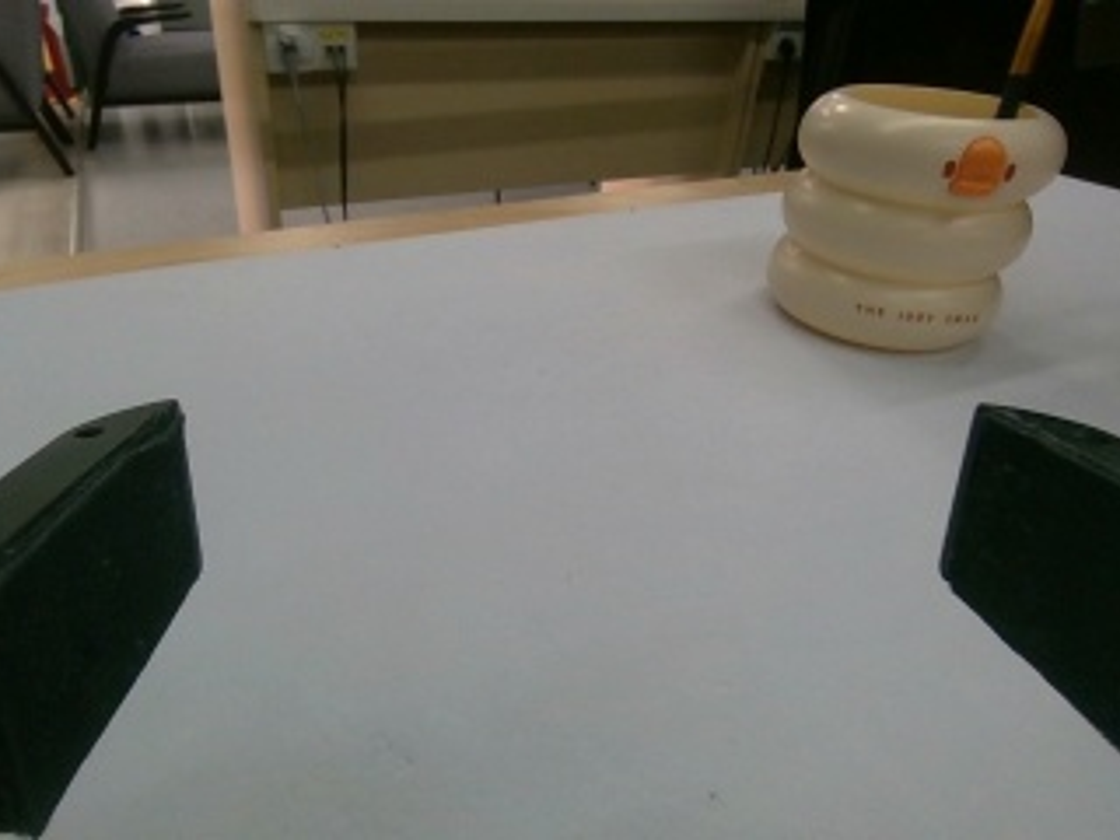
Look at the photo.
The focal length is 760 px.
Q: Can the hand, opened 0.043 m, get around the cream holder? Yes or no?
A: no
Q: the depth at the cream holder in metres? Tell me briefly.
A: Seen from the camera, the cream holder lies at a depth of 0.300 m.
